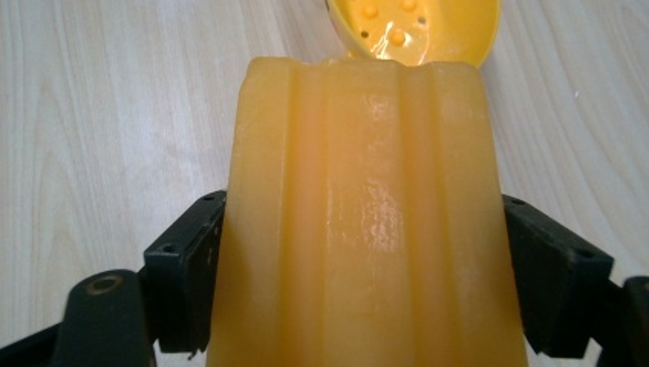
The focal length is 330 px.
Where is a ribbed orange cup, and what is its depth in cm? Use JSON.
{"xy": [368, 222], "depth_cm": 7.6}
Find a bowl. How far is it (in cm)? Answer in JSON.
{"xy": [417, 26], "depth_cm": 19.1}
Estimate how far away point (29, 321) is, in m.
0.167
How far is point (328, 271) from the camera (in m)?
0.074
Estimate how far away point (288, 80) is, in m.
0.086
